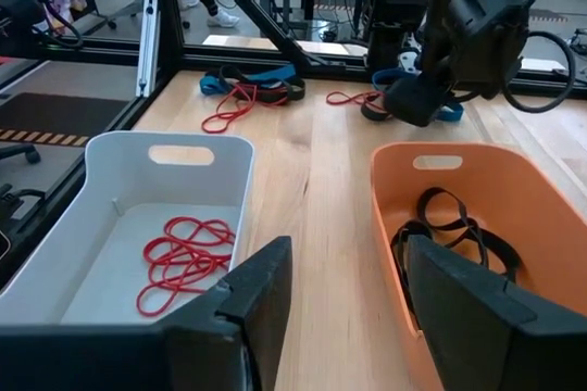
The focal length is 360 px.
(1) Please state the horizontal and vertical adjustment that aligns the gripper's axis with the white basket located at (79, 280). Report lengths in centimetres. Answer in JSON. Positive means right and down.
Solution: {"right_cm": -19.1, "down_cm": 10.3}
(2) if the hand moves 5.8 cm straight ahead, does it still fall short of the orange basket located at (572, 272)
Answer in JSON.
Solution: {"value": true}
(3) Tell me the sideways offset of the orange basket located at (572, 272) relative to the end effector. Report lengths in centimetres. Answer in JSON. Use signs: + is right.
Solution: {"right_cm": 18.0}
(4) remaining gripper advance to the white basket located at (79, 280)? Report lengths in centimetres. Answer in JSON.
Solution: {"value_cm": 13.6}
